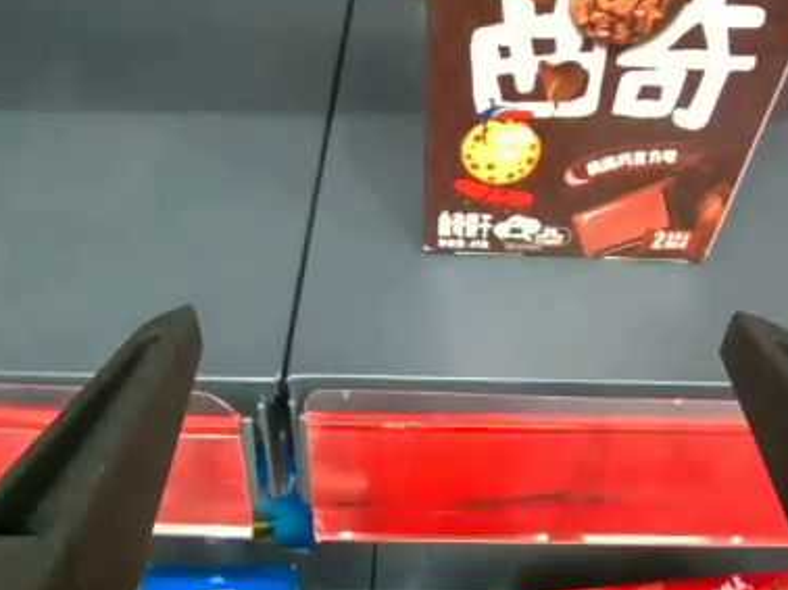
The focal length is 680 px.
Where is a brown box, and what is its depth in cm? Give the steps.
Position in the image: (603, 82)
Edge pixels: (429, 115), (764, 118)
Span in the image = sqrt((764 - 429)^2 + (118 - 115)^2) = 335 px
Actual span: about 10.6 cm
Depth = focal length * actual span / span in the image = 680 * 10.6 / 335 = 21.5 cm
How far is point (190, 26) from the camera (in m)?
0.33
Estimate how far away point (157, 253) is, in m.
0.24
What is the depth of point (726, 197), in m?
0.23
